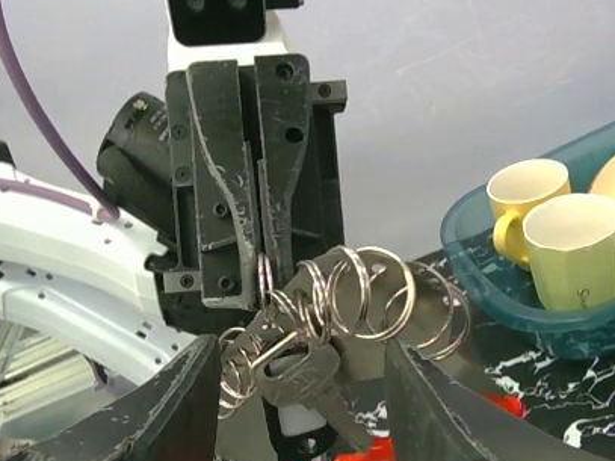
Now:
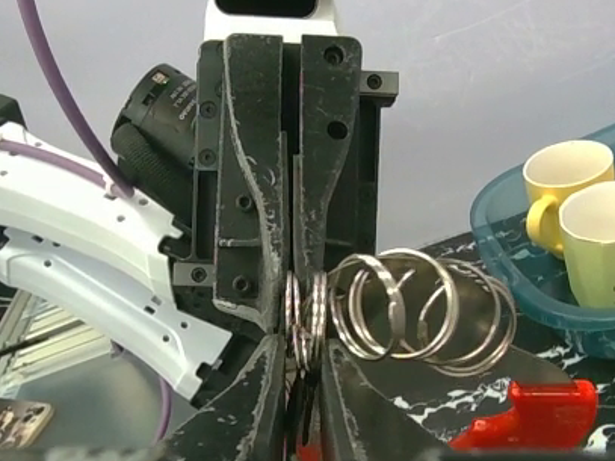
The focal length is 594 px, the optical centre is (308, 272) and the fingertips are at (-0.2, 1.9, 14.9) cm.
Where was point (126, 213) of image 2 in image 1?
[112, 236]
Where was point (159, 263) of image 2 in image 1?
[146, 280]
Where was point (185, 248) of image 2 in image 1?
[170, 263]
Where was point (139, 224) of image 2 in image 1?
[126, 245]
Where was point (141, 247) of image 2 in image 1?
[128, 266]
